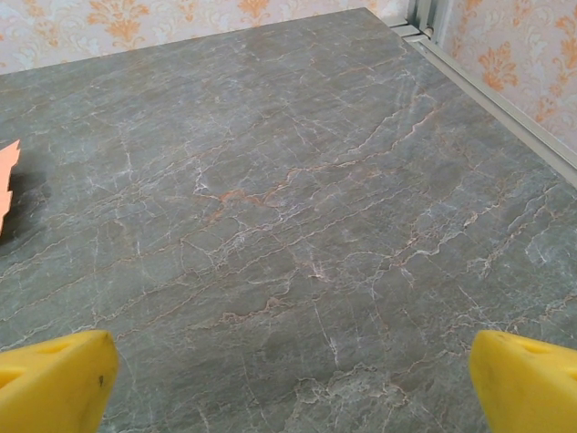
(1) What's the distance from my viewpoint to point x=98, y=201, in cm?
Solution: 23.8 cm
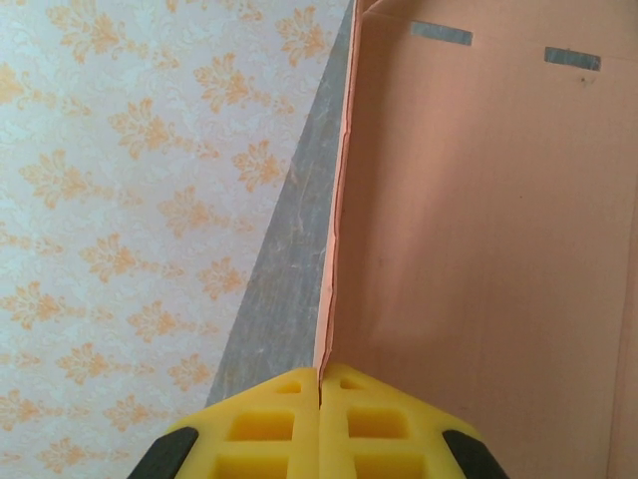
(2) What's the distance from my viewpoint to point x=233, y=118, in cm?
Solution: 41.2 cm
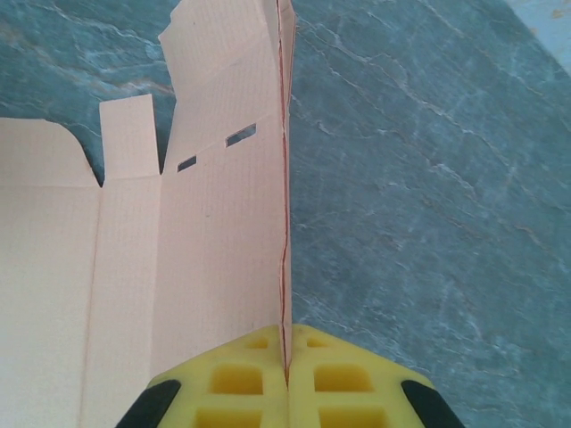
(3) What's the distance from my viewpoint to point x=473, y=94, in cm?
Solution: 27.2 cm
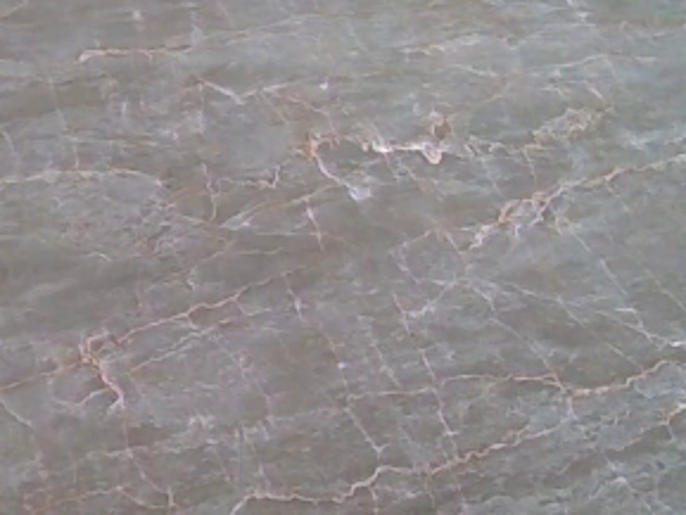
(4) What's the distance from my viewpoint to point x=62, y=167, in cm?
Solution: 25.1 cm
